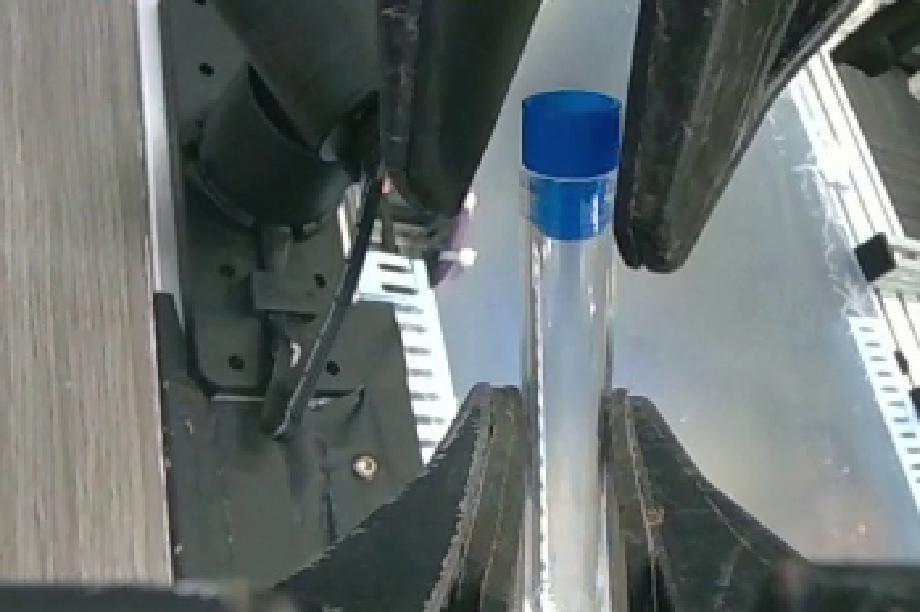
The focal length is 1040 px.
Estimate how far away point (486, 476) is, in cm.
10.6
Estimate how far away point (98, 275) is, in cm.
38.5
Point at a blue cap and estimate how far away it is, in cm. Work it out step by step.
Location: (570, 130)
Edge pixels: (572, 91), (572, 238)
Apparent size = 238 − 91 = 147 px
Physical size ≈ 1.8 cm
Depth = focal length × physical size / apparent size = 1040 × 1.8 / 147 = 12.7 cm
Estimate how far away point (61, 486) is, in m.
0.341
